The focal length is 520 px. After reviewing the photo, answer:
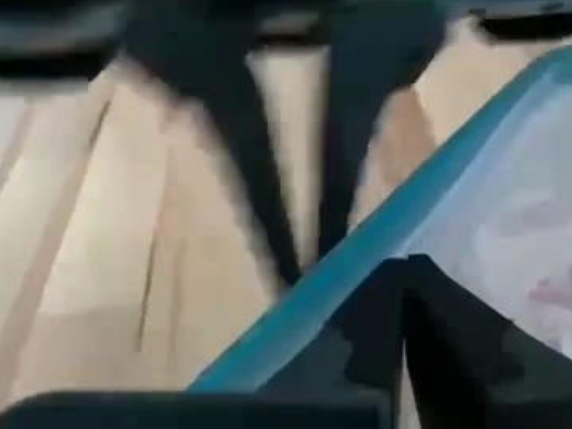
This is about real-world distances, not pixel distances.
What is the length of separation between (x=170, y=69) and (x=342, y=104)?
4.1cm

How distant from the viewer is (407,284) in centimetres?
8.9

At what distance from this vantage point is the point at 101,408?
3.6 centimetres

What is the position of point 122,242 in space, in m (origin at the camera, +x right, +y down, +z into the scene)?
(-0.066, 0.011, 0.224)

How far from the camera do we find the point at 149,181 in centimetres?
24.5

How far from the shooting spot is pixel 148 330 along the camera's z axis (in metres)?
0.194

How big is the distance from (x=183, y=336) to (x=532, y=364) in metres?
0.147

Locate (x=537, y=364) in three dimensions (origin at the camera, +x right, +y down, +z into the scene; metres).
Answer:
(0.030, 0.018, 0.060)

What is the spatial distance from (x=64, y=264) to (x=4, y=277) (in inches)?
0.95

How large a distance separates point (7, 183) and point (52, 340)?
9.9 centimetres

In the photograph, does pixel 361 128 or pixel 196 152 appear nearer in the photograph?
pixel 361 128

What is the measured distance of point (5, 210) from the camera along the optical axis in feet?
0.825

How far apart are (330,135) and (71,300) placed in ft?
0.454

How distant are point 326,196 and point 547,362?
73 millimetres

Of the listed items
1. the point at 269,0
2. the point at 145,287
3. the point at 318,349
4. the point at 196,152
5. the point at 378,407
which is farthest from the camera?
the point at 196,152

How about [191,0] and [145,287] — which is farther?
[145,287]

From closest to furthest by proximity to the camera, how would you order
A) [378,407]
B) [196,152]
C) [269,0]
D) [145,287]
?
1. [378,407]
2. [269,0]
3. [145,287]
4. [196,152]

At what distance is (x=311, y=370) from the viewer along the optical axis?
0.204 feet

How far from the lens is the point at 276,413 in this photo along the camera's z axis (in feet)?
0.114

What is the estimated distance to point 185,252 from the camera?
0.704 ft

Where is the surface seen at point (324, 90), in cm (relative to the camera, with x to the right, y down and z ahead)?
(0.9, -2.8, 11.7)

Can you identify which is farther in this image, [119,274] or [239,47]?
[119,274]

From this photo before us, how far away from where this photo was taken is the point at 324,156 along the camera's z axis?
122 mm
